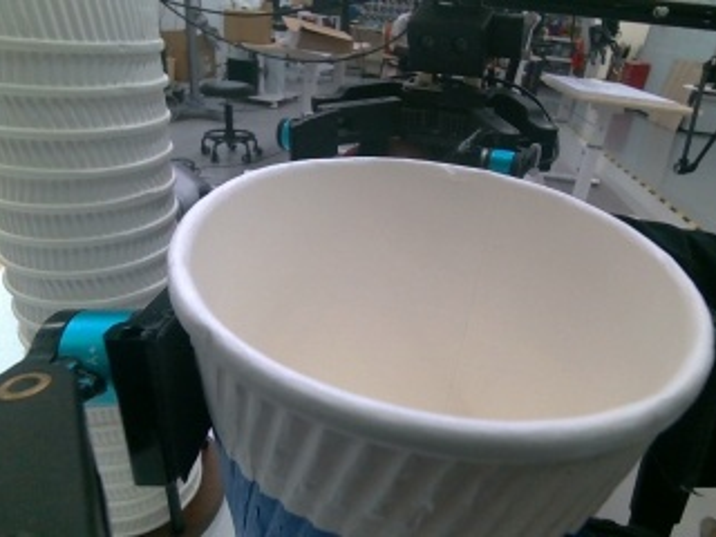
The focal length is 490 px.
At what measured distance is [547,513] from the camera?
5.9 cm

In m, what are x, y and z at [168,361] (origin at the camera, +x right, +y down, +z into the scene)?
(-0.028, 0.014, 0.073)

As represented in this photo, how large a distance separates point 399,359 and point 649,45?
6.75 meters

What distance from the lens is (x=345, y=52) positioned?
7.632ft

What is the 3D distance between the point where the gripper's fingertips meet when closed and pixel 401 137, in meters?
0.17

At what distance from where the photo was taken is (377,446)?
5.2cm

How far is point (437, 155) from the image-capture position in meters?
0.25

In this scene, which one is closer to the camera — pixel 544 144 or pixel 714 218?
pixel 544 144

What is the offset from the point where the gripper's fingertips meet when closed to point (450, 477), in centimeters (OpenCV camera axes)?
(-0.1, 1.6, -6.0)

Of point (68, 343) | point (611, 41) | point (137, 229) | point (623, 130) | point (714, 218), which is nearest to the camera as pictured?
point (68, 343)

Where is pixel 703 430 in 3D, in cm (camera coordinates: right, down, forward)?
(5.5, 2.6, 7.6)

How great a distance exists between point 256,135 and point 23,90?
10.855ft

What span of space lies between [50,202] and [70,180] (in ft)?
0.04

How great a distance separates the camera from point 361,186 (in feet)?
0.30

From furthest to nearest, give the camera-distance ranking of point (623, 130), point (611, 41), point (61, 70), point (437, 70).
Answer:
point (623, 130), point (611, 41), point (437, 70), point (61, 70)

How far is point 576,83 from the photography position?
263.8 centimetres

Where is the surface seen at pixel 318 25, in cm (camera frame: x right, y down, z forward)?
(-18.9, -117.9, 235.4)

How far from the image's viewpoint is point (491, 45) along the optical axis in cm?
24.5

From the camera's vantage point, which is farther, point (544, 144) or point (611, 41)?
point (611, 41)

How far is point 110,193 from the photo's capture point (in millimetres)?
198

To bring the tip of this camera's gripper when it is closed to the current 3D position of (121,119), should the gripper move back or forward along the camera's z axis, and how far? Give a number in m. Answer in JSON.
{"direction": "forward", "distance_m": 0.076}

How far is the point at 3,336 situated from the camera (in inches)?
17.85

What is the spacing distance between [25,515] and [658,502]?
94 mm

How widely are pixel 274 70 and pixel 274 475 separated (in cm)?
475.3

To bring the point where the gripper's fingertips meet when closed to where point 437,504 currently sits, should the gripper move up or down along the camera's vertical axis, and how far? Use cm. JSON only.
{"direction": "down", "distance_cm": 2.0}

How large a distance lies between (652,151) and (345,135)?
13.126ft
